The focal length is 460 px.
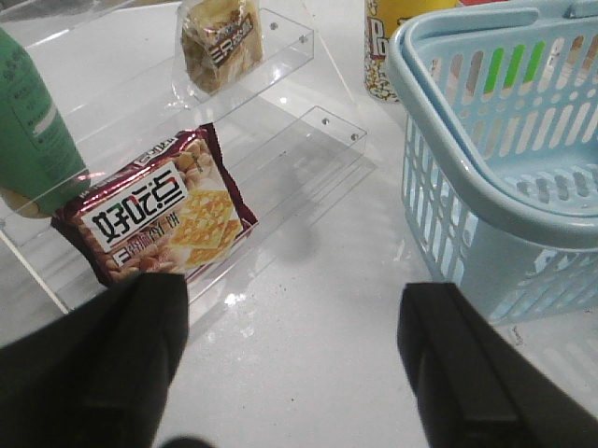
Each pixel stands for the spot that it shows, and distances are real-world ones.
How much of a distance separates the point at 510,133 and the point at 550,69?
0.234 ft

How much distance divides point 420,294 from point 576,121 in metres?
0.470

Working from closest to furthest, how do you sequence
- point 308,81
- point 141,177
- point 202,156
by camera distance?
point 141,177
point 202,156
point 308,81

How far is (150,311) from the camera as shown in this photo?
0.097m

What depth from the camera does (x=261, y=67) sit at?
462 millimetres

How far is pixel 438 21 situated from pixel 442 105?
0.115 m

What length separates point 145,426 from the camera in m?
0.079

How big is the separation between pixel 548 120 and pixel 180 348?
18.67 inches

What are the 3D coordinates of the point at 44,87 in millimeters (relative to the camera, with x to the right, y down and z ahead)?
(-176, -80, 318)

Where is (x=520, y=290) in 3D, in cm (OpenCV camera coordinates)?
(16.1, 6.4, 33.5)

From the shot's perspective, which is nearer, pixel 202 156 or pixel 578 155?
pixel 202 156

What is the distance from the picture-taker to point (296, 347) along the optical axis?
1.283ft

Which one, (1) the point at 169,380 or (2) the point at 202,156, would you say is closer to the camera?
(1) the point at 169,380

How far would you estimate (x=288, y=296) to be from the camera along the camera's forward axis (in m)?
0.424

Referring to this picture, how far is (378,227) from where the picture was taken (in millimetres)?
472

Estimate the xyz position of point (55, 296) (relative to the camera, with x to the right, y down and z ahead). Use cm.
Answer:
(-18.1, 6.9, 34.3)

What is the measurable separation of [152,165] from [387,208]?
0.808 feet

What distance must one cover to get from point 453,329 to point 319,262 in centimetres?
35.7

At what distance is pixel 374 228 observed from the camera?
0.471 m

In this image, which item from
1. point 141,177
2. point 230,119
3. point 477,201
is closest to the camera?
point 477,201

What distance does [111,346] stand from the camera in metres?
0.085

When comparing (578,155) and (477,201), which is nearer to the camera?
(477,201)

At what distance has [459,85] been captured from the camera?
41.7 centimetres
